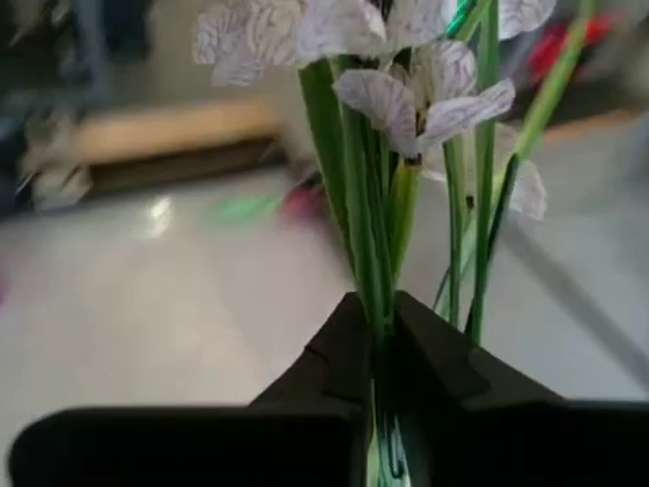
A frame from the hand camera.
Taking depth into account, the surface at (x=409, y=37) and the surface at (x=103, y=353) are four hundred sixty-two millimetres apart.
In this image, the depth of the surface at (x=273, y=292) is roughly five hundred thirty-five millimetres.
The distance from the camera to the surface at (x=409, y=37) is ninety-five millimetres.
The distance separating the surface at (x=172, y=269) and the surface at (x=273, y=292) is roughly one hundred twenty-seven millimetres.
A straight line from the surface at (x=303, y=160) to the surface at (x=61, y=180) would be three hundred thirty-six millimetres long.
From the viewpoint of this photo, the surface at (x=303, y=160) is six hundred ninety millimetres away.
